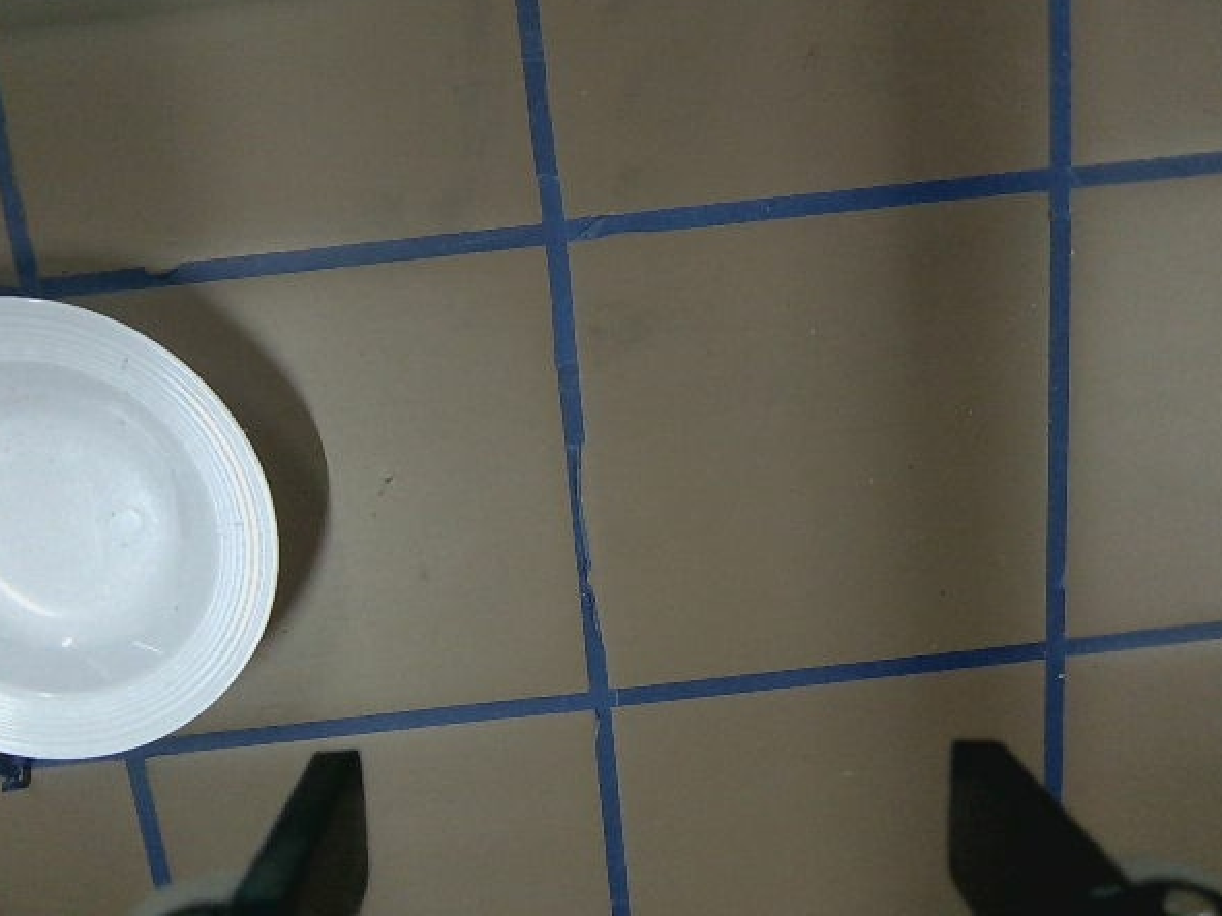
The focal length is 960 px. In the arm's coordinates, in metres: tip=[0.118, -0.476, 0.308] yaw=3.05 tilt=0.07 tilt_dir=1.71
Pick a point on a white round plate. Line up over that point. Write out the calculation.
White round plate: pixel (60, 524)
Going straight down, the gripper lands at: (596, 439)
Offset right in the picture ≈ -0.259 m
Offset up in the picture ≈ -0.036 m
Picture right, in the arm's axes = (cos(yaw), sin(yaw)) = (cos(3.05), sin(3.05)) = (-0.996, 0.091)
Picture up, in the arm's axes = (-sin(yaw), cos(yaw)) = (-0.091, -0.996)
Move = offset right × picture right + offset up × picture up = -0.259 × (-0.996, 0.091) + (-0.036) × (-0.091, -0.996) = (0.261, 0.012) m
Goal = tip + move = (0.118, -0.476) + (0.261, 0.012) = (0.379, -0.464) m
Length of the move = √(0.261² + 0.012²) = 0.261 m
Lined up already (within 0.02 m)? 0.261 ≥ 0.02, so no
